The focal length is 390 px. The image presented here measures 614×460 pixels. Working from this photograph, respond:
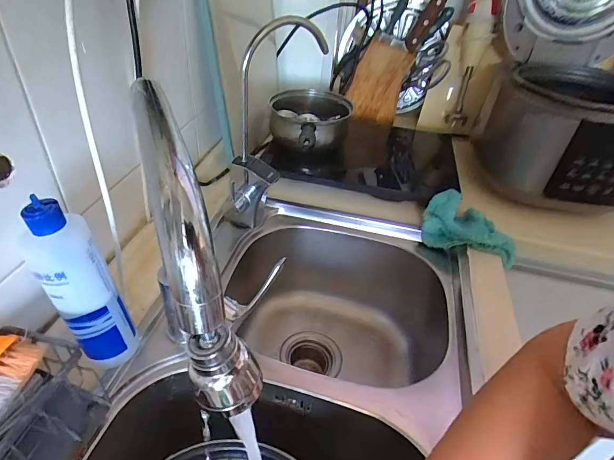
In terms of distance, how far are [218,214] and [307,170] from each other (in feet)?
0.81

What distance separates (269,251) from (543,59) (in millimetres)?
659

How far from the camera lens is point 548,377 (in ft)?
1.13

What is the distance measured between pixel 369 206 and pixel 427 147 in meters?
0.37

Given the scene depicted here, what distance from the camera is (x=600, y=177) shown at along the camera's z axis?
0.67 m

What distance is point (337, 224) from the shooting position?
708 mm

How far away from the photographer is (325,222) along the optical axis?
2.342 feet

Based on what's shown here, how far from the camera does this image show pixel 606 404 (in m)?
0.27

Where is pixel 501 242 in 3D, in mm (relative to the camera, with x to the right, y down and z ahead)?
(307, 19, 657)

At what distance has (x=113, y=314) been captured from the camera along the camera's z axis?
404 mm

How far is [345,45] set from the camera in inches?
40.72

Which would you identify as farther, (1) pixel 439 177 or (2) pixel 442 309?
(1) pixel 439 177

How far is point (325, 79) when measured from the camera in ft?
3.71

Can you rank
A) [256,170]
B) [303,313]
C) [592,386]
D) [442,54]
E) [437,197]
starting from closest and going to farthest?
[592,386] → [256,170] → [437,197] → [303,313] → [442,54]

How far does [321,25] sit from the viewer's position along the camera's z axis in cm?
91.1

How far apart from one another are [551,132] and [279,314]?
0.56 metres

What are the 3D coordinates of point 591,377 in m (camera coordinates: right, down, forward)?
(0.192, 0.101, 0.287)

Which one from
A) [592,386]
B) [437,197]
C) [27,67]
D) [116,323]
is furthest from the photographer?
[437,197]

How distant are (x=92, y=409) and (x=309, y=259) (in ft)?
1.45

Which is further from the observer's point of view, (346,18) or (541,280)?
(346,18)

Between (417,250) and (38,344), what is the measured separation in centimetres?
56.2

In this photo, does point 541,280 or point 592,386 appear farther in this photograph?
point 541,280

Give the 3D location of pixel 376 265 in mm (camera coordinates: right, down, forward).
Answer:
(123, 64, 728)
